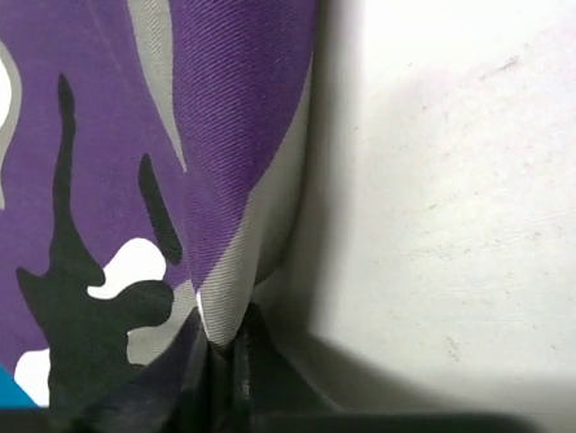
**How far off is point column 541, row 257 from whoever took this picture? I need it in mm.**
74 mm

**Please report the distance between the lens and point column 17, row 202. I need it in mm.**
195 mm

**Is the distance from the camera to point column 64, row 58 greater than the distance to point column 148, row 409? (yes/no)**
Yes

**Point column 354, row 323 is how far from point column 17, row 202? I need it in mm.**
150 mm

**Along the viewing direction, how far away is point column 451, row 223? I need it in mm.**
87 mm

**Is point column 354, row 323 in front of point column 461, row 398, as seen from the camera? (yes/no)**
No

